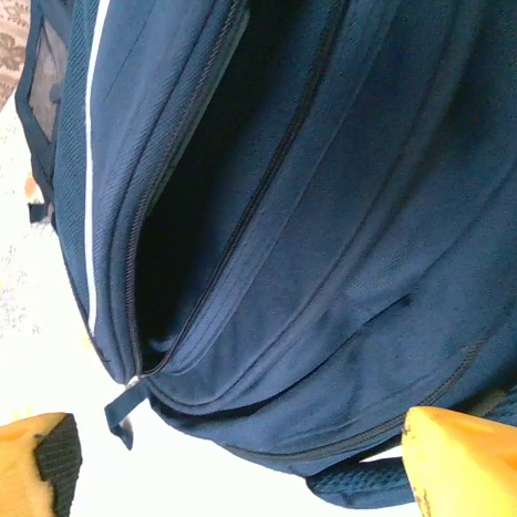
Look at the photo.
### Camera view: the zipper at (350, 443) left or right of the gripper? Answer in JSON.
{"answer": "right"}

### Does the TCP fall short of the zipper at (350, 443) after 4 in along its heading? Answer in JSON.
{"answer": false}

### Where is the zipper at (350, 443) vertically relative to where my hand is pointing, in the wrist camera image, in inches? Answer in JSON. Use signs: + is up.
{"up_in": -2.6}

